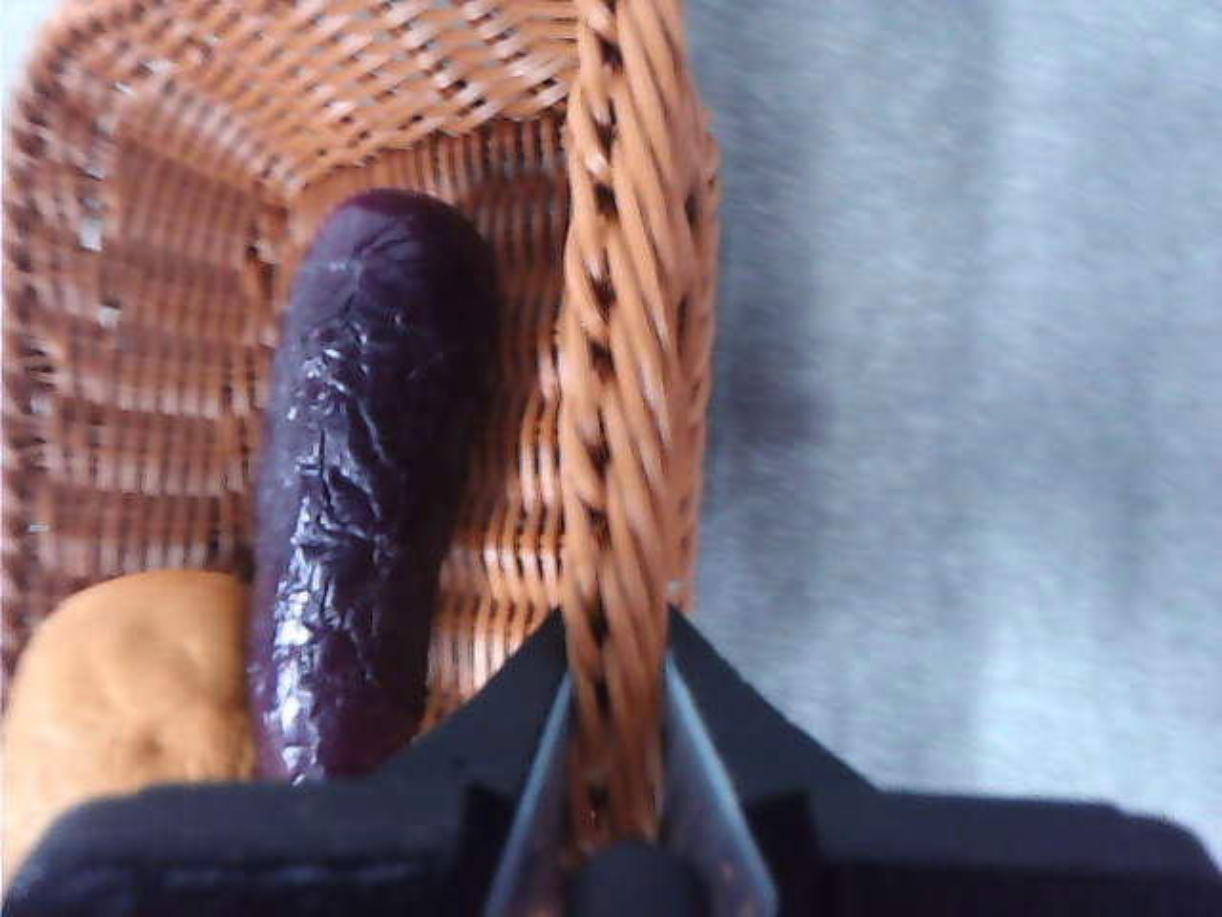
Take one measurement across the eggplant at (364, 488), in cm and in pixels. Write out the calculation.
Physical span ≈ 3.9 cm
Endpoints: (260, 471), (456, 504)
Apparent span = √((456 - 260)² + (504 - 471)²) = 199 px
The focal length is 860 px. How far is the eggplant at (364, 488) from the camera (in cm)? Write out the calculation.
Distance from the camera = focal length × physical span / apparent span = 860 × 3.9 / 199 = 16.9 cm
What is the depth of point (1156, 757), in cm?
14.8
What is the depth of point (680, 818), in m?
0.106
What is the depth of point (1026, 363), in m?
0.161
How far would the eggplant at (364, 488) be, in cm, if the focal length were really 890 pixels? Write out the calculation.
Distance from the camera = focal length × physical span / apparent span = 890 × 3.9 / 199 = 17.4 cm
